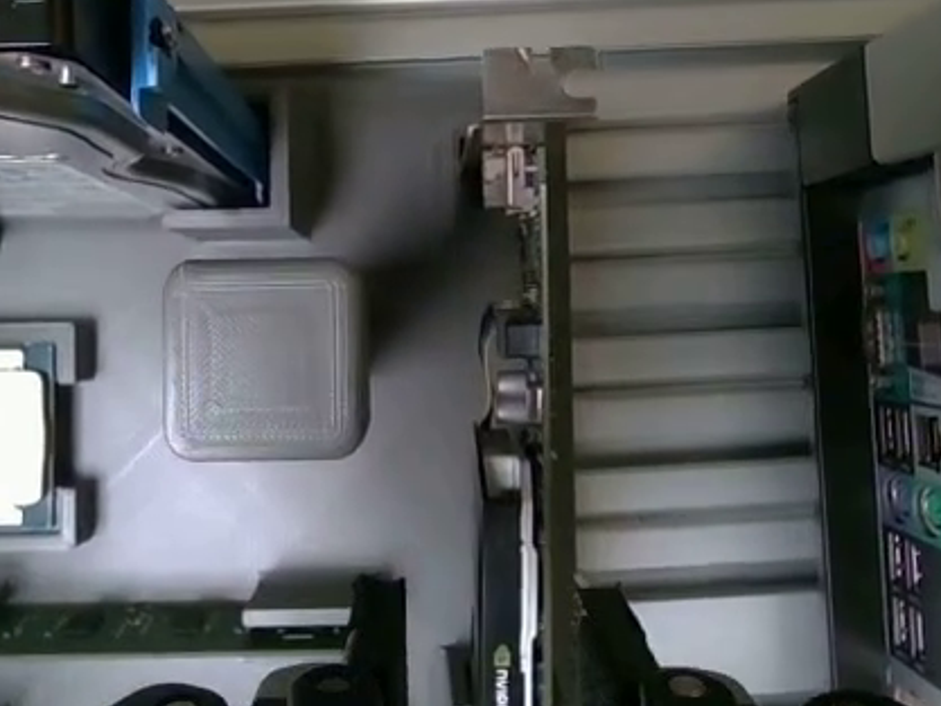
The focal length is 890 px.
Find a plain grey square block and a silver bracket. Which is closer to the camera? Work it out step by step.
Plain grey square block: at (262, 359), depth: about 12.5 cm
Silver bracket: at (538, 93), depth: about 14.7 cm
Depths: 12.5 < 14.7
Closer to the camera: plain grey square block
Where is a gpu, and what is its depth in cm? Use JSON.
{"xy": [524, 411], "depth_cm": 19.1}
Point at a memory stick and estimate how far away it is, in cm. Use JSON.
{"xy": [82, 625], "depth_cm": 24.7}
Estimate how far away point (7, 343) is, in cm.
25.5
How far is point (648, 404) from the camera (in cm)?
27.3
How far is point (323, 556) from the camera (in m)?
0.26
